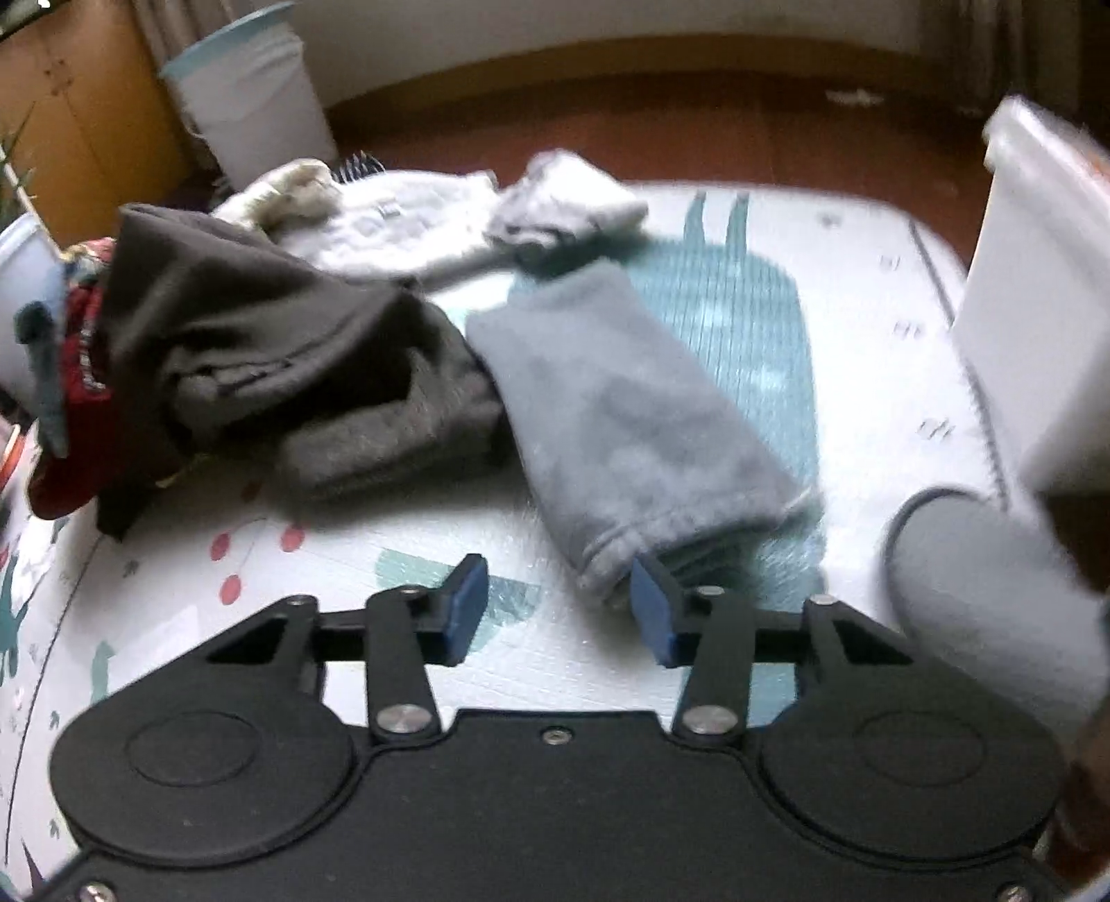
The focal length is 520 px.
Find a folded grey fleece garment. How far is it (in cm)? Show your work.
Pixel: (624, 416)
Edge pixels: (521, 463), (714, 382)
Size in pixels = √((714 − 521)² + (463 − 382)²) = 209 px
True size ≈ 11.3 cm
Distance from the camera = focal length × true size ÷ size in pixels = 520 × 11.3 ÷ 209 = 28.1 cm
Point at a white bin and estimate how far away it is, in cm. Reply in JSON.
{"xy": [256, 112], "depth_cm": 80.4}
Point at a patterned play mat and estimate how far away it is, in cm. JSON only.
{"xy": [347, 554], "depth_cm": 30.3}
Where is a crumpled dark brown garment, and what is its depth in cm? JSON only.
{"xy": [277, 347], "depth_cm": 34.2}
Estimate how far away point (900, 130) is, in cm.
59.2
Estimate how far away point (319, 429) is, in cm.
32.1
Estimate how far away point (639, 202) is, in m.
0.43
